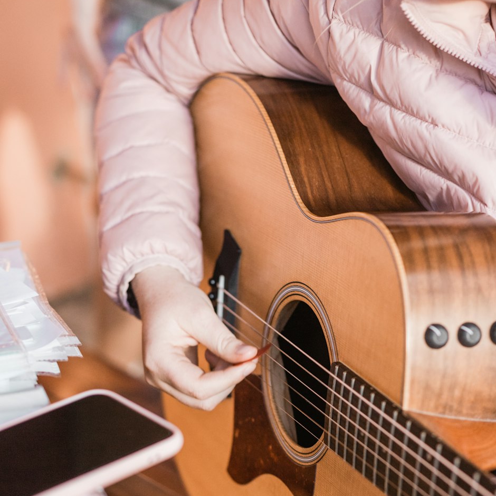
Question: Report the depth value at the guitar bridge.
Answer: 0.887 m.

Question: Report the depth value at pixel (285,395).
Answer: 0.828 m.

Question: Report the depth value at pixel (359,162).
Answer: 0.844 m.

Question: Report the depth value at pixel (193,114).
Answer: 0.964 m.

